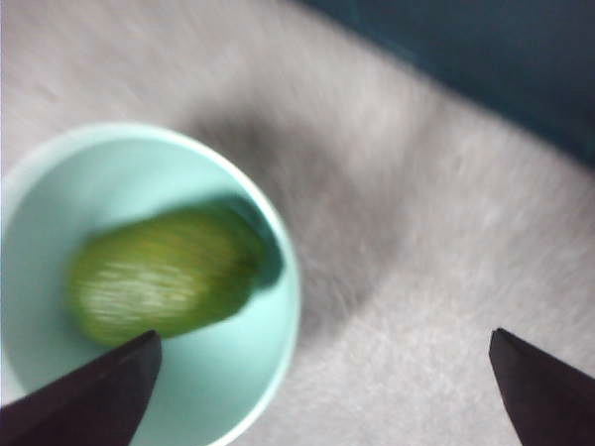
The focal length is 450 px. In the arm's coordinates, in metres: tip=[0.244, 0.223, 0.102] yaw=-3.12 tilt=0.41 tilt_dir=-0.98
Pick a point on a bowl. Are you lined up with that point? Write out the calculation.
Bowl: at (104, 175)
Spot straight below the gripper: (365, 298)
Offset right in the image ≈ -0.098 m
Offset up in the image ≈ 0.051 m
Image right, in the arm's axes = (cos(yaw), sin(yaw)) = (cos(-3.12), sin(-3.12)) = (-1.000, -0.022)
Image up, in the arm's axes = (-sin(yaw), cos(yaw)) = (0.022, -1.000)
Move = offset right × image right + offset up × image up = -0.098 × (-1.000, -0.022) + 0.051 × (0.022, -1.000) = (0.099, -0.049) m
New position = tip + move = (0.244, 0.223) + (0.099, -0.049) = (0.343, 0.174) m
Length of the move = √(0.099² + (-0.049)²) = 0.110 m
Lined up (within 0.02 m)? 0.110 ≥ 0.02, so no
